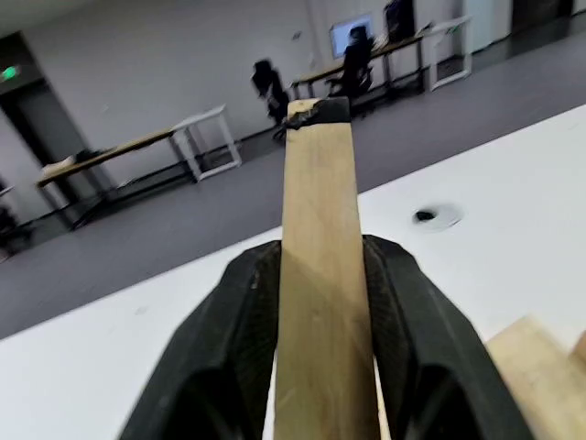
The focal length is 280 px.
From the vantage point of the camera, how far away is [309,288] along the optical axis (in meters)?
0.084

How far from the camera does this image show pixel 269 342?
73mm

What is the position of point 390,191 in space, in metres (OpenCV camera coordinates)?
(0.117, -0.062, 0.399)

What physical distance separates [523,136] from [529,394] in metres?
0.410

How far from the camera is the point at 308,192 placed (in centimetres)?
10.3

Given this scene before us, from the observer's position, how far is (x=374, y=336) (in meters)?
0.076

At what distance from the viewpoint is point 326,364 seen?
75 mm

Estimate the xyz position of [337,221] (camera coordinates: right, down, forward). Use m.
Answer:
(0.010, -0.005, 0.096)

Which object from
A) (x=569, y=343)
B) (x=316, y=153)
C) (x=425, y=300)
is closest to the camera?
(x=425, y=300)

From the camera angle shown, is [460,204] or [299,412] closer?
[299,412]

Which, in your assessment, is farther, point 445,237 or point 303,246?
point 445,237

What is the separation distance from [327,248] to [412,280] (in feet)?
0.103

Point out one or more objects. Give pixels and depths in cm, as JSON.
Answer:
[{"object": "bar", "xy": [320, 275], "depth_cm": 8.6}]

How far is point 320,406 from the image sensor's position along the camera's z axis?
0.072m

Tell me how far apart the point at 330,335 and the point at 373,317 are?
13mm

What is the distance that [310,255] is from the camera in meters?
0.089

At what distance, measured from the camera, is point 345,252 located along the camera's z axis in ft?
0.292
